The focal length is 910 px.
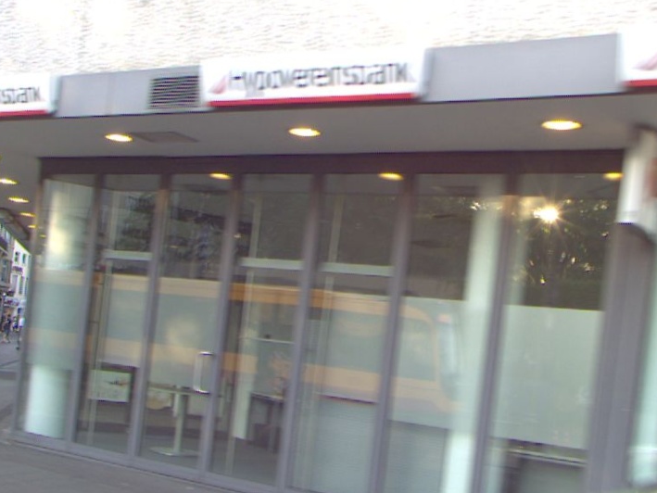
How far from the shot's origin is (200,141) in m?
8.08

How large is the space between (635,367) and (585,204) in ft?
8.45

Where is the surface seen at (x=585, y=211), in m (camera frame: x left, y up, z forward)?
(-2.52, 0.32, 9.06)

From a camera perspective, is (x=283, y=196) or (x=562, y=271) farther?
(x=562, y=271)

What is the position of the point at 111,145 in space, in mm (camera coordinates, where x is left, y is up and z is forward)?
(2030, 887, 8807)

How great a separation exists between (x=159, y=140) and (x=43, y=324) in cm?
300

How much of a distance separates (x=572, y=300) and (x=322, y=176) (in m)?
6.17

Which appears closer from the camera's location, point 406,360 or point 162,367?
point 406,360

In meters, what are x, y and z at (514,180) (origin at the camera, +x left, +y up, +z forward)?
(-1.47, 0.49, 7.31)

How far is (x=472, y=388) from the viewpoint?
24.0 ft

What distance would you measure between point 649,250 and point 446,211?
3.70m

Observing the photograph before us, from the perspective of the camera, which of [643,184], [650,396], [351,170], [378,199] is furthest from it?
[378,199]

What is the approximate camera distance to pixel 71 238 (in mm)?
10203

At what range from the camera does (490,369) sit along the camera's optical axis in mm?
7128

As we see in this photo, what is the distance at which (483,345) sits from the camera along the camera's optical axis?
288 inches

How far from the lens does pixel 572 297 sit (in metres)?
13.1

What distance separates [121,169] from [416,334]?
375 centimetres

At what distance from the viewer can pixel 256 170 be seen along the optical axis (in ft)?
28.4

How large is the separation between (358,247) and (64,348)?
5103 millimetres

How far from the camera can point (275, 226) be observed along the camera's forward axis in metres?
12.8

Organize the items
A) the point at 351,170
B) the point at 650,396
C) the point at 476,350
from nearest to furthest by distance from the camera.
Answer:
the point at 650,396 < the point at 476,350 < the point at 351,170

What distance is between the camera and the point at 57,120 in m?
8.00

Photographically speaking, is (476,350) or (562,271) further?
(562,271)
